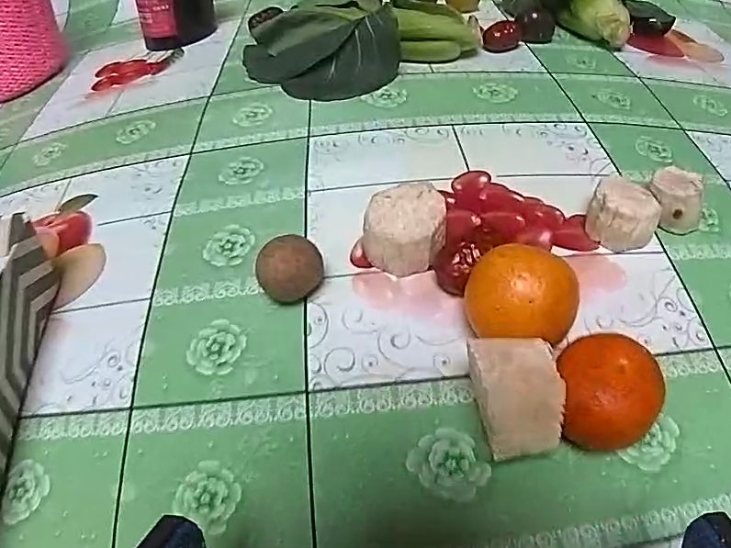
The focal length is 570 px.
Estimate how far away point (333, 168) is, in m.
0.230
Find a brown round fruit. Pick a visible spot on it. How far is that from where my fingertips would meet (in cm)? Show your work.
Where the fingertips would meet: pixel (442, 502), depth ≈ 13.1 cm
Brown round fruit: pixel (288, 268), depth ≈ 17.3 cm
Ahead = object depth − fingertip depth = 17.3 − 13.1 = 4.2 cm
Right of the fingertips ≈ -4.9 cm
Down from the fingertips ≈ -6.2 cm
Straight-line distance = √(ahead² + right² + down²) = √(4.2² + (-4.9)² + (-6.2)²) = 8.9 cm
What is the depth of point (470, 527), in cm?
14.1
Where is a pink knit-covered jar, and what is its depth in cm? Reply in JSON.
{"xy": [7, 27], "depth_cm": 25.9}
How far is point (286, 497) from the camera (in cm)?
14.4
